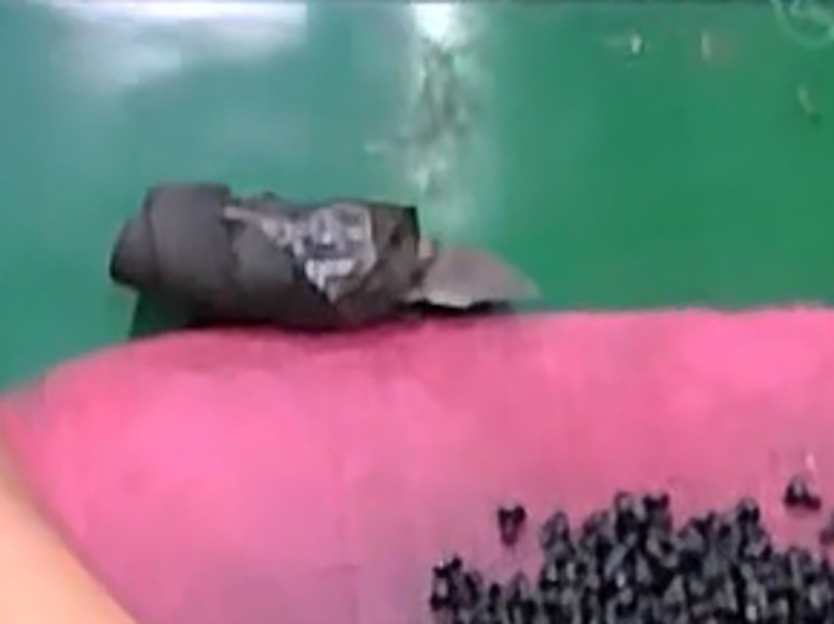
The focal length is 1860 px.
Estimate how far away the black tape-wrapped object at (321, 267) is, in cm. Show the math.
Edge pixels: (108, 272), (529, 280)
Real size ≈ 7.5 cm
Size in the image = √((529 - 108)² + (280 - 272)²) = 421 px
Distance from the camera = focal length · real size / size in the image = 1860 · 7.5 / 421 = 33.1 cm
